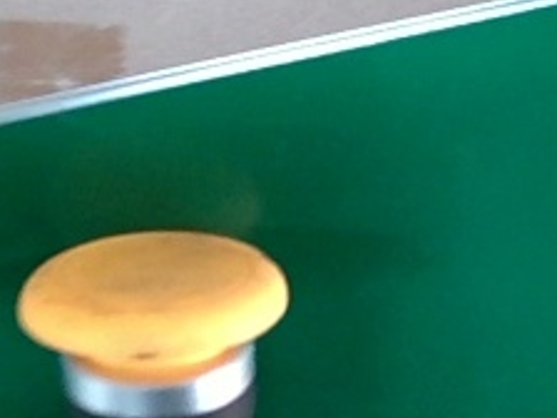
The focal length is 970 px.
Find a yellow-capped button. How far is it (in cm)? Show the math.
Position in the image: (150, 307)
Edges: (18, 307), (284, 307)
Apparent size = 284 - 18 = 266 px
Actual size: about 3.9 cm
Distance from the camera = focal length * actual size / apparent size = 970 * 3.9 / 266 = 14.2 cm
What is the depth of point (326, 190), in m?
0.157
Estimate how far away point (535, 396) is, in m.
0.170
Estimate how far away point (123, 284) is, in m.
0.142
